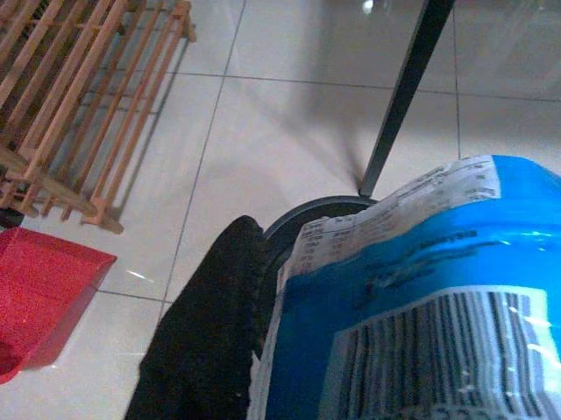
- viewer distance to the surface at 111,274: 28 inches
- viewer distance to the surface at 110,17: 23 inches
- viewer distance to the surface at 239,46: 35 inches
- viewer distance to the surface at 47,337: 24 inches
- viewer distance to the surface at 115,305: 27 inches
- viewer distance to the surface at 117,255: 28 inches
